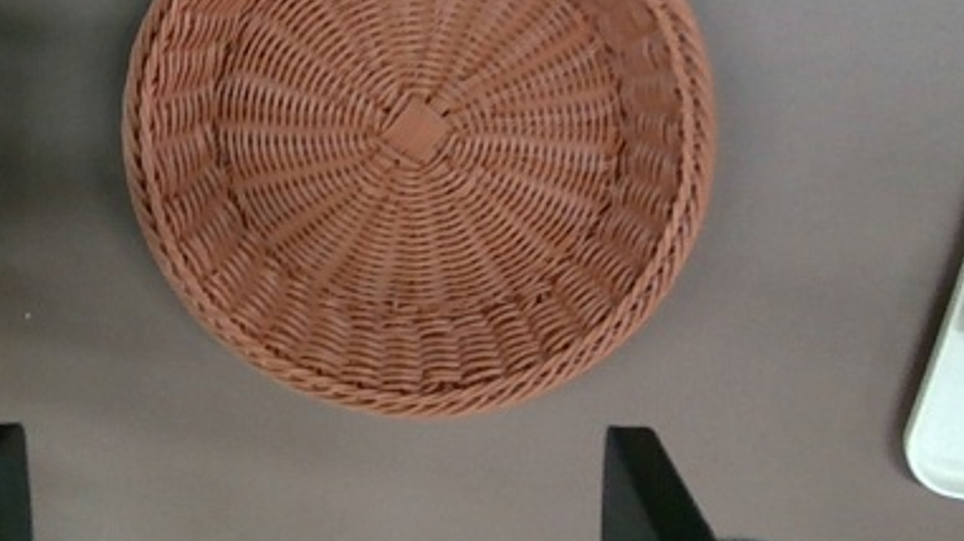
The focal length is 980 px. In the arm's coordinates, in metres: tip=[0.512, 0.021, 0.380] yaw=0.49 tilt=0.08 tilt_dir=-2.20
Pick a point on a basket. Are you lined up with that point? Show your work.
Basket: at (421, 112)
Spot straight below the gripper: (419, 88)
Offset right in the image: about 0.001 m
Offset up in the image: about -0.013 m
Image right, in the arm's axes = (cos(yaw), sin(yaw)) = (cos(0.49), sin(0.49)) = (0.882, 0.471)
Image up, in the arm's axes = (-sin(yaw), cos(yaw)) = (-0.471, 0.882)
Move = offset right * image right + offset up * image up = 0.001 * (0.882, 0.471) + (-0.013) * (-0.471, 0.882) = (0.007, -0.011) m
Goal = tip + move = (0.512, 0.021) + (0.007, -0.011) = (0.519, 0.010) m
Distance to move = sqrt(0.007^2 + (-0.011)^2) = 0.013 m
Lined up (within 0.02 m)? 0.013 < 0.02, so yes
